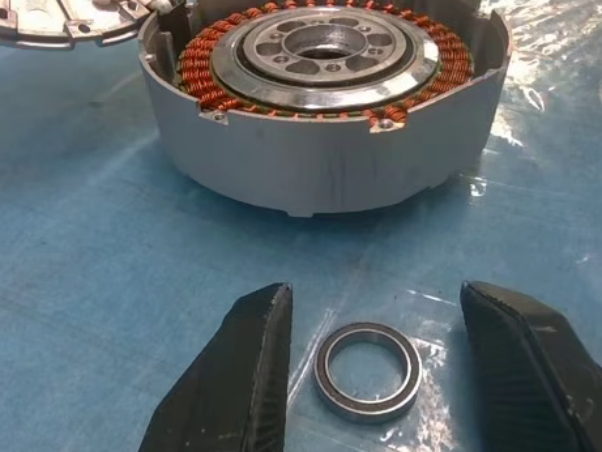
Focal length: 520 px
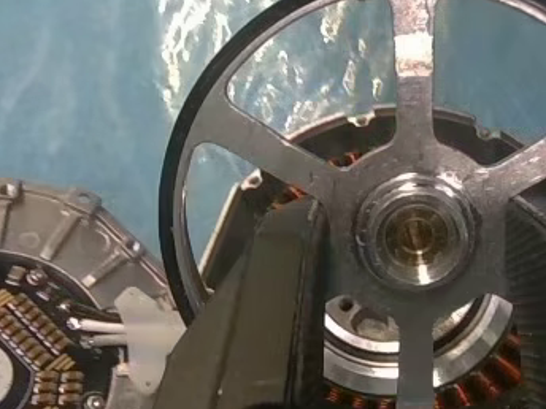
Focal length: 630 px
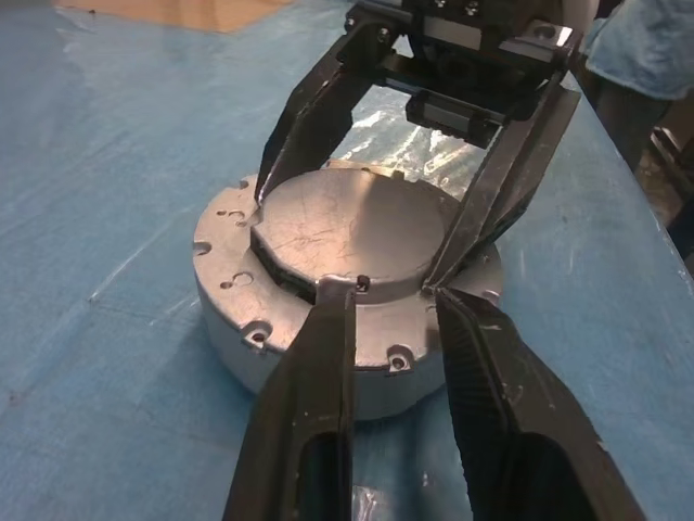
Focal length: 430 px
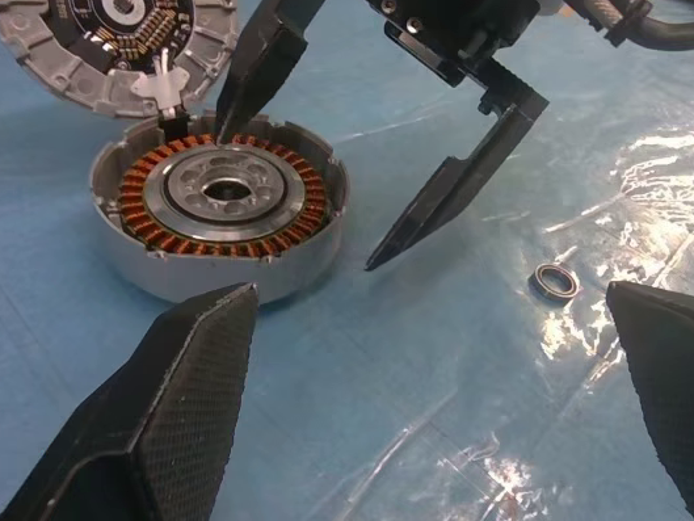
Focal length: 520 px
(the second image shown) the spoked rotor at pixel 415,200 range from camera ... 0.099 m
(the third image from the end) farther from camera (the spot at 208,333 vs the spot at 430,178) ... the spot at 430,178
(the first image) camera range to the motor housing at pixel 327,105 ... 0.117 m
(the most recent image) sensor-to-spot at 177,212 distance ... 0.189 m
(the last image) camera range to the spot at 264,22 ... 0.177 m
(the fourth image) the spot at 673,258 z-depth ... 0.270 m
